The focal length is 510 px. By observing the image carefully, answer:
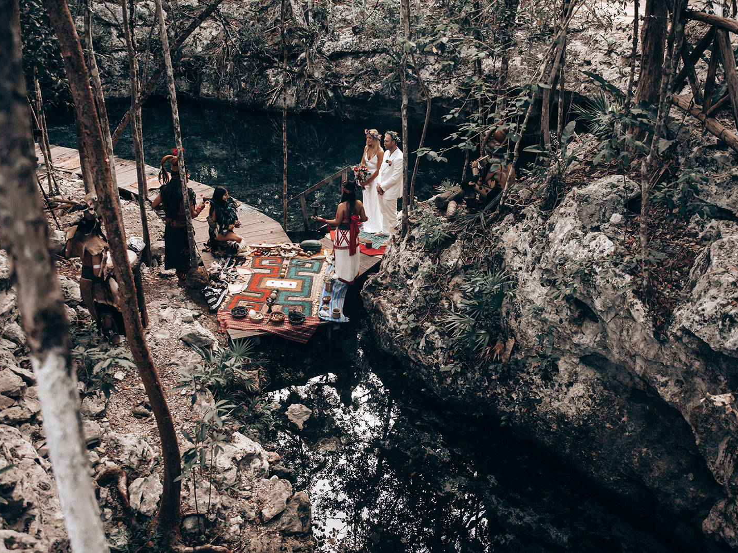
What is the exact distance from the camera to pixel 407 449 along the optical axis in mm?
7205

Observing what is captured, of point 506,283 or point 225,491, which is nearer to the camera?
point 225,491

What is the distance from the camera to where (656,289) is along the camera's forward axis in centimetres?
552

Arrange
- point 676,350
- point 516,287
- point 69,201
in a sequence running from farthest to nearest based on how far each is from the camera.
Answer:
point 69,201 → point 516,287 → point 676,350

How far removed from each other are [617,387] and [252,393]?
16.3 feet

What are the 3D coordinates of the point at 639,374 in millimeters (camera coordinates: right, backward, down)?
(3049, -5750, 1109)

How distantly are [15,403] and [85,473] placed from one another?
11.3 ft

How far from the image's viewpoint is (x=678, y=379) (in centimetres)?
537

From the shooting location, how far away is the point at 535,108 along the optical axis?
12.0 m

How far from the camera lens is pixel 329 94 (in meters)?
16.0

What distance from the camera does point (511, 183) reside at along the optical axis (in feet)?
26.7

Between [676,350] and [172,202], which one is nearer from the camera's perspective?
[676,350]

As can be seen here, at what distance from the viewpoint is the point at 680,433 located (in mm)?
5752

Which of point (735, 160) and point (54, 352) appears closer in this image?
point (54, 352)

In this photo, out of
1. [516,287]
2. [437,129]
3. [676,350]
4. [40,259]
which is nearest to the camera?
[40,259]

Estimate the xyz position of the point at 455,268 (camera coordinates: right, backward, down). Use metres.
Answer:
(1.34, -7.95, -0.12)

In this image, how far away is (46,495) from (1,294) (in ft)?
6.73

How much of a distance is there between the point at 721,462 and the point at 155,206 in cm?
850

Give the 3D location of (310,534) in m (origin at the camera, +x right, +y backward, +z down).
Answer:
(-0.68, -5.95, 2.98)

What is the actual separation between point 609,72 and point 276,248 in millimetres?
8581

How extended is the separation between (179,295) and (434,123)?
10074 millimetres

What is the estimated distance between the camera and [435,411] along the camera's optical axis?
306 inches

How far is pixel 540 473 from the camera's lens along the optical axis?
22.1ft
